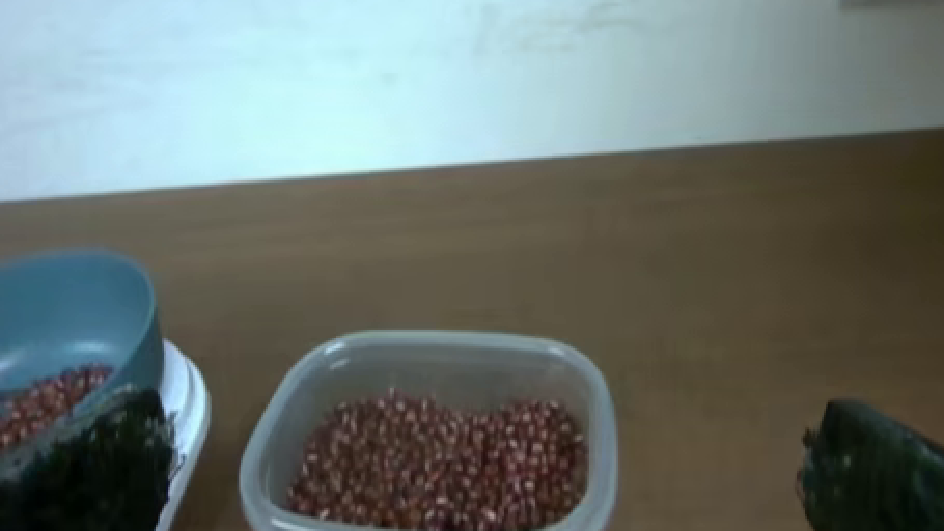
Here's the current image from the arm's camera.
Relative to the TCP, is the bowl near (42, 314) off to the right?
No.
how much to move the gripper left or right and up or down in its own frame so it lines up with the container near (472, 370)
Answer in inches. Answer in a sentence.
The in-plane displacement from the gripper axis to the container near (472, 370) amounts to 0.5in left and 6.4in down.
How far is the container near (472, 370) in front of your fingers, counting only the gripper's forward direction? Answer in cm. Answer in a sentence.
The approach depth from the fingertips to the container near (472, 370) is about 20.4cm.
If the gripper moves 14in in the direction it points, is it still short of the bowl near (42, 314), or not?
No.
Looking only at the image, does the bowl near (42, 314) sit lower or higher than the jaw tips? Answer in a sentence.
The bowl near (42, 314) is higher in the image.
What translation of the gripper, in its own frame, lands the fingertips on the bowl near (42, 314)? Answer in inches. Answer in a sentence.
The TCP reaches the bowl near (42, 314) after a tool-frame translation of 10.7in left, 6.6in down and 10.1in forward.
